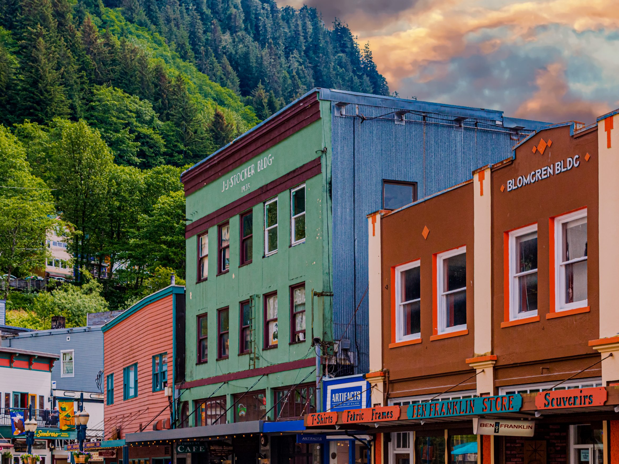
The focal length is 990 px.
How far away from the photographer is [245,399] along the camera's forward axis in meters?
26.8

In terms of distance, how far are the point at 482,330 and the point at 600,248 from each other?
317cm

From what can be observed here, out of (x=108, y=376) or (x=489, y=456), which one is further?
(x=108, y=376)

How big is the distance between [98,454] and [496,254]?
77.5 ft

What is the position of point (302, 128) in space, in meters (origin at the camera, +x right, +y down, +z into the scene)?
(-0.17, -2.58, 24.57)

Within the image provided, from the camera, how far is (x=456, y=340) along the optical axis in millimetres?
18021

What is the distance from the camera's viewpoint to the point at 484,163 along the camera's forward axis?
2499 cm

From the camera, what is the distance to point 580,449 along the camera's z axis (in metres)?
15.6

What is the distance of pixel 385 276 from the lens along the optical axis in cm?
2034

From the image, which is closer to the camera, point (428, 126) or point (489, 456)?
point (489, 456)

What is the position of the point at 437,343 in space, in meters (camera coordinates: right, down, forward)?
(2.40, 2.11, 18.54)

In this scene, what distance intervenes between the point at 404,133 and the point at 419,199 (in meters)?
3.93

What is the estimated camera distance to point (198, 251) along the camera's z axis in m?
30.6

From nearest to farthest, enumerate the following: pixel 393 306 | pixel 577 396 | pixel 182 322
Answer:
pixel 577 396 < pixel 393 306 < pixel 182 322

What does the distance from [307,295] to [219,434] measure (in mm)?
4078

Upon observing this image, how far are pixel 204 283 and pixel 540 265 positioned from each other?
15317 millimetres

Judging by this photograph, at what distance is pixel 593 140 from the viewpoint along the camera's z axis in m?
15.1

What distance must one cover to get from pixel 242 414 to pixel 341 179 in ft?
24.7

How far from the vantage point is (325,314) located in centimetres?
2322

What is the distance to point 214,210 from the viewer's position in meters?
29.5

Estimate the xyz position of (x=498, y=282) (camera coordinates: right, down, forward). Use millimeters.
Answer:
(3274, 869, 17047)

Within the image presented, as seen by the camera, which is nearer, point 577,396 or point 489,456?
point 577,396

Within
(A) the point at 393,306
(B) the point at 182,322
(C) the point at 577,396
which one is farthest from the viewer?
(B) the point at 182,322
